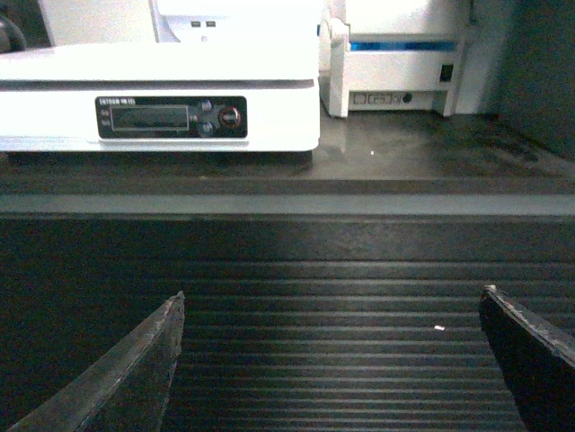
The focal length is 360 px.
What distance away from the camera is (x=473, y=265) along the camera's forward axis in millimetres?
358

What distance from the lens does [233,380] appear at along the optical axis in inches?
17.12

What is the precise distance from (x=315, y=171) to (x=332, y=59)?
0.211 metres

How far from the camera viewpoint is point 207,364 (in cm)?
42.3

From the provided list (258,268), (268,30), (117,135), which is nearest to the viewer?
(117,135)

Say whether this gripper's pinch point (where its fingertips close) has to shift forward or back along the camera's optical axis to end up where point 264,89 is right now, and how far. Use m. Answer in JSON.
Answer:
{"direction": "forward", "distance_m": 0.202}

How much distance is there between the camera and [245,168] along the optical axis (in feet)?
1.092

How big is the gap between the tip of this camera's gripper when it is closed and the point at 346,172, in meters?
0.240

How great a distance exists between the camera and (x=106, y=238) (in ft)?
1.129

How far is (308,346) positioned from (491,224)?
0.749 ft

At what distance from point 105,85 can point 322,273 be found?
25.8 centimetres

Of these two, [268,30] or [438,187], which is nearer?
[438,187]

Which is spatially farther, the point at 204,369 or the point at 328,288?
the point at 204,369

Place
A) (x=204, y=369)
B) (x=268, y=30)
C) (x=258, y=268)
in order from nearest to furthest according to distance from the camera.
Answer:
1. (x=258, y=268)
2. (x=204, y=369)
3. (x=268, y=30)

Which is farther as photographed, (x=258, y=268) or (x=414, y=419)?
(x=414, y=419)

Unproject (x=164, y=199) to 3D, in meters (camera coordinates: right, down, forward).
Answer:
(-0.116, -0.023, 0.327)

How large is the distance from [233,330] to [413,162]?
0.259 meters

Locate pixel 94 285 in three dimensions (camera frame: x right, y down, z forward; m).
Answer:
(-0.204, 0.063, 0.371)

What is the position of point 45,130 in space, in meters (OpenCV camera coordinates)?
(-0.217, -0.083, 0.316)

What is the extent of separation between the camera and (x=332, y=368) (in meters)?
0.424

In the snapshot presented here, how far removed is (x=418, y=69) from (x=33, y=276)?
498mm

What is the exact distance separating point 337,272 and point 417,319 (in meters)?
0.109

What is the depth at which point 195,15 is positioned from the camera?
1.858 ft

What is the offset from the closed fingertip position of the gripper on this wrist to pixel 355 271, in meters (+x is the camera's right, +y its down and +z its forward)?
(0.053, 0.024, 0.260)

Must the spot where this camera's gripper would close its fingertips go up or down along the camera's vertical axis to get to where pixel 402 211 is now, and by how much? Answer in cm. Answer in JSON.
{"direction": "up", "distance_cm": 3.5}

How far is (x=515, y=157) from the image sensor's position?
0.358 m

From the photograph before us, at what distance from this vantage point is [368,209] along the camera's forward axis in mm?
331
